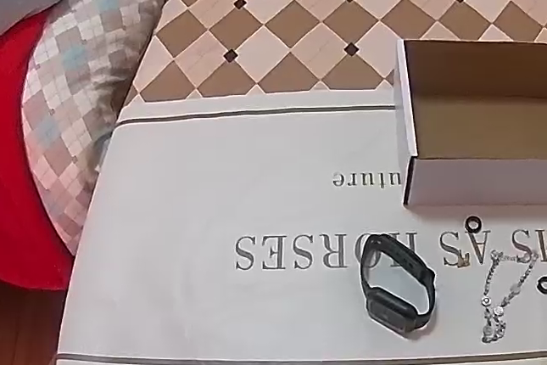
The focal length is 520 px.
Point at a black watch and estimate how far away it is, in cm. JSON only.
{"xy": [385, 308], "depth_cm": 35.6}
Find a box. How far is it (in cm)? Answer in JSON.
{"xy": [493, 120], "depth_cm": 44.9}
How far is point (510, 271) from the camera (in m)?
0.394
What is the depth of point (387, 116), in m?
0.456
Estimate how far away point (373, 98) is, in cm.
46.4
